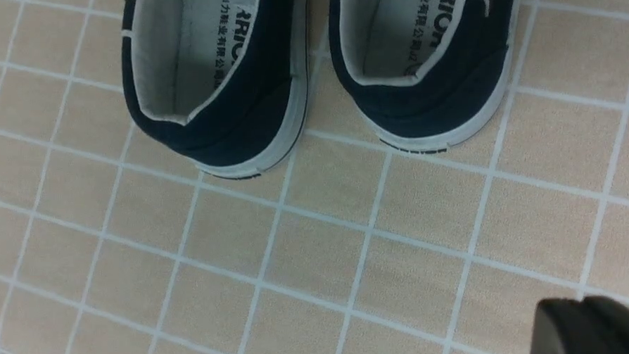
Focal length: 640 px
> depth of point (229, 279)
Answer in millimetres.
Roughly 338 mm.
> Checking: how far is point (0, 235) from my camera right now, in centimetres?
Roughly 38.7 cm.
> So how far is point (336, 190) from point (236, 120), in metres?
Roughly 0.074 m.
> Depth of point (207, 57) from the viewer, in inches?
Roughly 12.8 in.
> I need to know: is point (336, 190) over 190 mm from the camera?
Yes.
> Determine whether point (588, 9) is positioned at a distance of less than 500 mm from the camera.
Yes.
